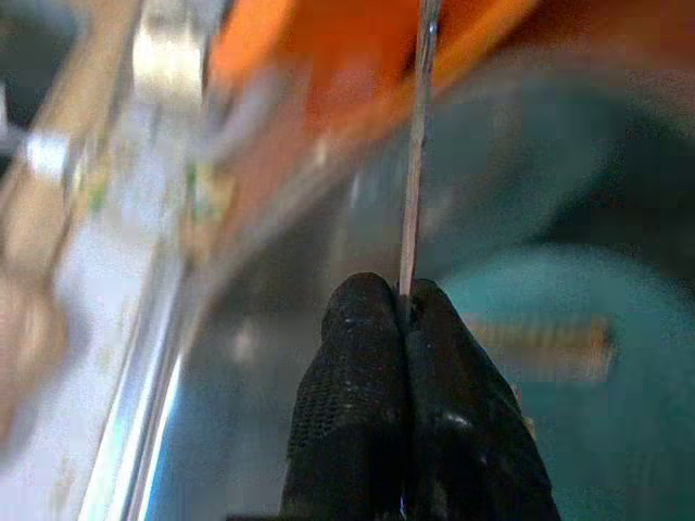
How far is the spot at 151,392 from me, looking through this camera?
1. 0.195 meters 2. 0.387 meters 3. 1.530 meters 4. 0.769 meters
2.
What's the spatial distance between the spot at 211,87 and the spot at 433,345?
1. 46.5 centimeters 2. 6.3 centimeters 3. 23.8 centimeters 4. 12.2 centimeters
1.
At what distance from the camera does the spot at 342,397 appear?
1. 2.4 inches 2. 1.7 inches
1.
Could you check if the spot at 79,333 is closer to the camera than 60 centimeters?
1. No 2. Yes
2.
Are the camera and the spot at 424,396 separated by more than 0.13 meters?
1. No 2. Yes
1.
